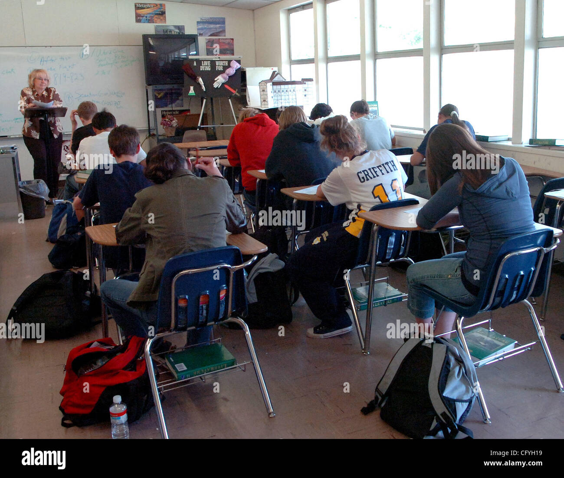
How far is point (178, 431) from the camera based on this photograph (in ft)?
7.55

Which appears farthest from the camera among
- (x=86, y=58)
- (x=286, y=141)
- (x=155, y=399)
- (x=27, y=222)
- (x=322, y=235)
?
(x=86, y=58)

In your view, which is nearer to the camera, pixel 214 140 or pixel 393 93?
pixel 393 93

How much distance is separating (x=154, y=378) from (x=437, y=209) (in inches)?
53.3

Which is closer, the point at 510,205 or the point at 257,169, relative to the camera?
the point at 510,205

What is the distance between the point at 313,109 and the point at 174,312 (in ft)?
11.1

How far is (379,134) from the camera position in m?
5.03

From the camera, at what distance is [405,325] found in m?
3.23

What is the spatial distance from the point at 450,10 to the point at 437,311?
3492mm

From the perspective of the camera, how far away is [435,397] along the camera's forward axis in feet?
6.96

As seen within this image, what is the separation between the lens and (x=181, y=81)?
799 cm

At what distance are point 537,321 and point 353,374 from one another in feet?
2.86

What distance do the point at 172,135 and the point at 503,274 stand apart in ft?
22.0

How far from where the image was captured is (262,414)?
2.40 m

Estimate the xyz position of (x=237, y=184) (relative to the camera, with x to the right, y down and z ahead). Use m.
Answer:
(-0.42, -0.53, 5.39)

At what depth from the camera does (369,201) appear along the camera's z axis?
2938mm

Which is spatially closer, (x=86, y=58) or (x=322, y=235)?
(x=322, y=235)

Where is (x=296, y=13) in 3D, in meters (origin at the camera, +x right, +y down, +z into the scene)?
(0.20, -3.17, 7.88)

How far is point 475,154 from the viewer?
7.29ft

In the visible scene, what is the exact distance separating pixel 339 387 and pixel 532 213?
3.73ft

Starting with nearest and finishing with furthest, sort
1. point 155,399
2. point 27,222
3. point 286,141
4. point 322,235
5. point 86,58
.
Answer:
point 155,399, point 322,235, point 286,141, point 27,222, point 86,58

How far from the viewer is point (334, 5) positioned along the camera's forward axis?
278 inches

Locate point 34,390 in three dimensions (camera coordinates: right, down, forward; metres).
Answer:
(-1.17, 0.71, 2.64)
